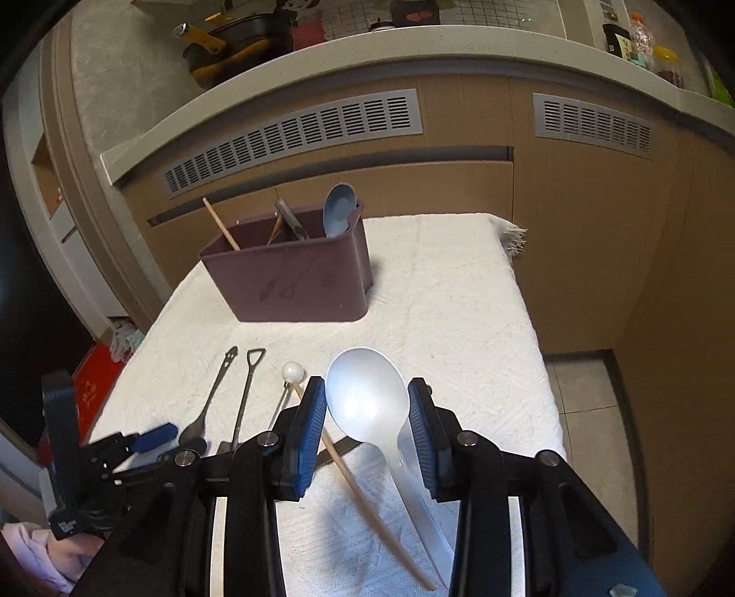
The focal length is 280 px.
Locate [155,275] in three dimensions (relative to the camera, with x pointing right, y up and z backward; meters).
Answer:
(-0.647, 0.112, -0.692)

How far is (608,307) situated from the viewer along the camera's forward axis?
521 mm

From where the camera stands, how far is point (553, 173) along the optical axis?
0.369 metres

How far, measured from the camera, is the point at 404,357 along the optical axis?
0.259m

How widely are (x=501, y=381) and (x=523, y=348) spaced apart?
4.5cm

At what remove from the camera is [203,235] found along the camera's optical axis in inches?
23.52

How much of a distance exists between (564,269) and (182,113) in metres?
0.847

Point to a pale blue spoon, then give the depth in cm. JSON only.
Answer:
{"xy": [338, 211], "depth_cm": 29.0}

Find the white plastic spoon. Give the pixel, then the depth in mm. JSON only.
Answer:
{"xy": [367, 394], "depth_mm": 121}

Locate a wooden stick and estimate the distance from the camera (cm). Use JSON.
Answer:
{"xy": [220, 224], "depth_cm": 31.9}

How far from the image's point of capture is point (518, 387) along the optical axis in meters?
0.209

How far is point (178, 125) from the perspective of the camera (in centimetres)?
38.0

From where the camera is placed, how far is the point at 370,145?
1.361 ft

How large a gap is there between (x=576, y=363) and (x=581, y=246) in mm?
472

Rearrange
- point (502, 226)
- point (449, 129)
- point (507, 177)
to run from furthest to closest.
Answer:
point (502, 226)
point (507, 177)
point (449, 129)

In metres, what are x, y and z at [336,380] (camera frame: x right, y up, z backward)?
(-0.013, -0.031, -0.124)

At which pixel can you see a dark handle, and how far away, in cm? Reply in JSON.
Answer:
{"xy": [291, 220], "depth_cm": 30.1}

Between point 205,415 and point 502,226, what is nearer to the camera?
point 205,415

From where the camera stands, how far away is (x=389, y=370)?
125 millimetres

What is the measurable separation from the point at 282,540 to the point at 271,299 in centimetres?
24.2

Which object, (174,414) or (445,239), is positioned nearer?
(174,414)
